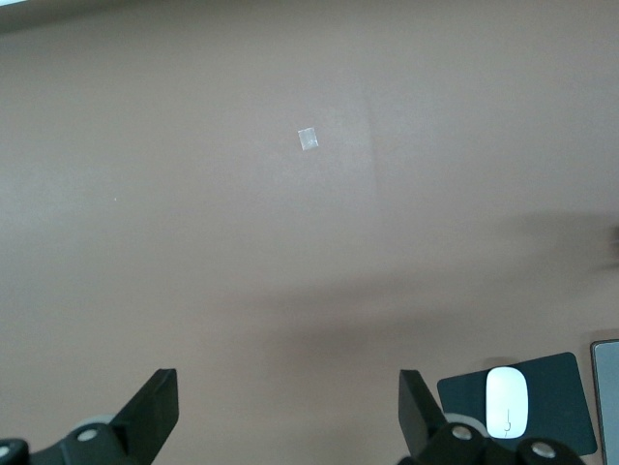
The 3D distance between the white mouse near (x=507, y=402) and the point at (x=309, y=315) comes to 31.6 cm.
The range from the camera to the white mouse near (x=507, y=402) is 54.4 cm.
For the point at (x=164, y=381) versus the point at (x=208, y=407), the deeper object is the point at (x=208, y=407).
